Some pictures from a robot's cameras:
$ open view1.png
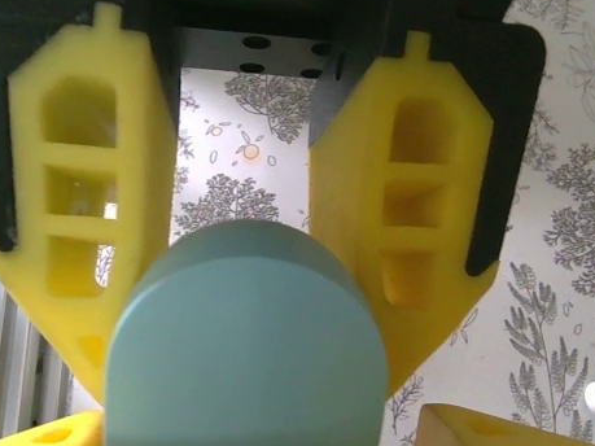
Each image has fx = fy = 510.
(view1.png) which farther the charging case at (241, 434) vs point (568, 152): point (568, 152)
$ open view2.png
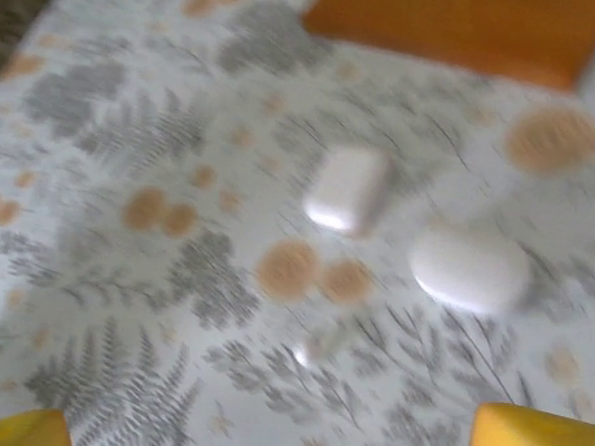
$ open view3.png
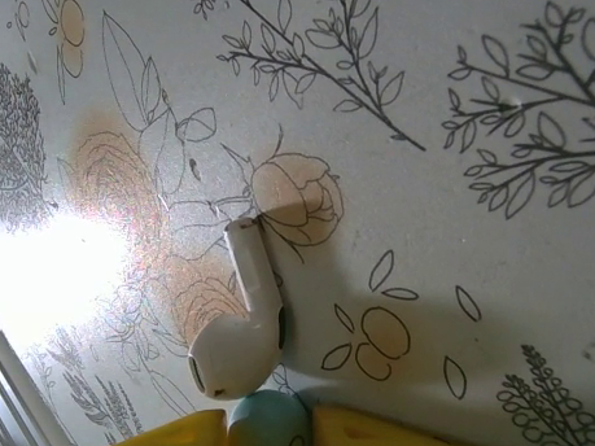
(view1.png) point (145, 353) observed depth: 6.4 centimeters
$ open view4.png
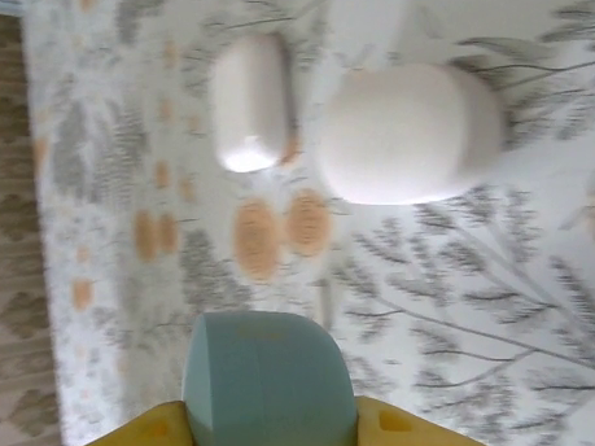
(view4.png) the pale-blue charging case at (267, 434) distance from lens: 7.4 centimeters
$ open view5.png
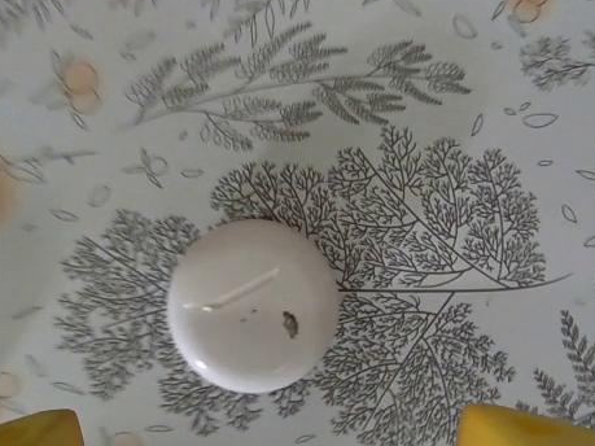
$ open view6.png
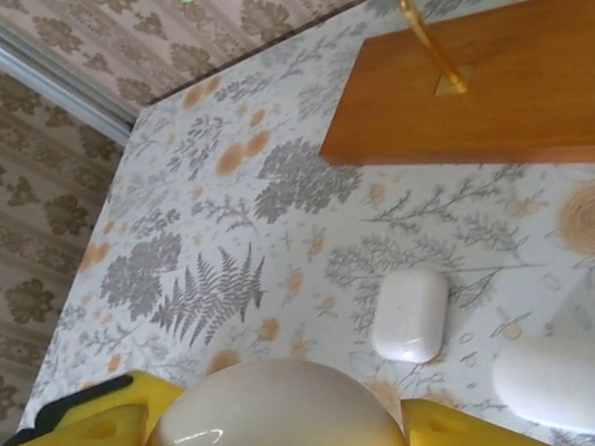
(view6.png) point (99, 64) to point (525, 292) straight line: 67.3 centimeters
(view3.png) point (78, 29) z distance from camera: 11.3 centimeters
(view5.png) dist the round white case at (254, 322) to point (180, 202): 4.6 centimeters
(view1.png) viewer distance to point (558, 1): 30.5 centimeters
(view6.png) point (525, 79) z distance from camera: 33.4 centimeters
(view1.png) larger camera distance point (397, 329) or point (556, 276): point (556, 276)
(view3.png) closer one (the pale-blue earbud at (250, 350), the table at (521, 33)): the table
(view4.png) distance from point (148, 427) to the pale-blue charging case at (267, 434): 2.0 centimeters
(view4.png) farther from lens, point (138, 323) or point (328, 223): point (138, 323)
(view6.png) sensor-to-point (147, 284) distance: 55.4 centimeters
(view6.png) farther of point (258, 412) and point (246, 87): point (246, 87)
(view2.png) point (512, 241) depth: 28.2 centimeters
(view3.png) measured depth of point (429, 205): 7.0 centimeters
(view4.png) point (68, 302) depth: 56.9 centimeters
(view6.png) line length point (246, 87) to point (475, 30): 29.2 centimeters
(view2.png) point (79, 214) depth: 43.5 centimeters
